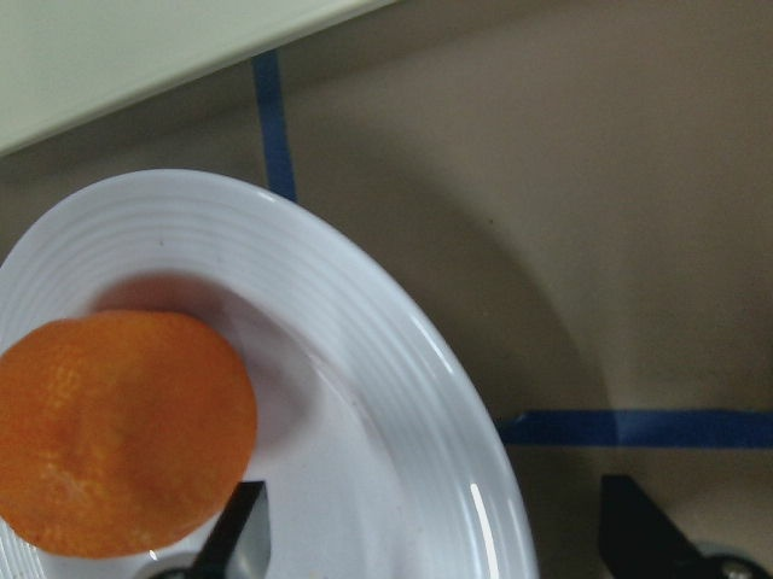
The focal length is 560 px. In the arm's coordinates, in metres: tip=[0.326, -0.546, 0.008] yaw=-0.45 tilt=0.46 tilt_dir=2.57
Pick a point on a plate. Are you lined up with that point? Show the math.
Plate: at (379, 457)
Spot straight below the gripper: (431, 495)
Error right in the picture ≈ -0.012 m
Error up in the picture ≈ 0.012 m
Picture right, in the arm's axes = (cos(yaw), sin(yaw)) = (cos(-0.45), sin(-0.45)) = (0.900, -0.435)
Picture up, in the arm's axes = (-sin(yaw), cos(yaw)) = (0.435, 0.900)
Move = error right * picture right + error up * picture up = -0.012 * (0.900, -0.435) + 0.012 * (0.435, 0.900) = (-0.006, 0.016) m
New position = tip + move = (0.326, -0.546) + (-0.006, 0.016) = (0.320, -0.530) m
Length of the move = sqrt((-0.006)^2 + 0.016^2) = 0.017 m
Lined up (within 0.02 m)? 0.017 < 0.02, so yes
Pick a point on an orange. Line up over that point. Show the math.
Orange: at (129, 410)
Spot straight below the gripper: (431, 495)
Error right in the picture ≈ -0.064 m
Error up in the picture ≈ 0.030 m
Picture right, in the arm's axes = (cos(yaw), sin(yaw)) = (cos(-0.45), sin(-0.45)) = (0.900, -0.435)
Picture up, in the arm's axes = (-sin(yaw), cos(yaw)) = (0.435, 0.900)
Move = error right * picture right + error up * picture up = -0.064 * (0.900, -0.435) + 0.030 * (0.435, 0.900) = (-0.045, 0.055) m
New position = tip + move = (0.326, -0.546) + (-0.045, 0.055) = (0.281, -0.491) m
Length of the move = sqrt((-0.045)^2 + 0.055^2) = 0.071 m
Lined up already (within 0.02 m)? 0.071 >= 0.02, so no
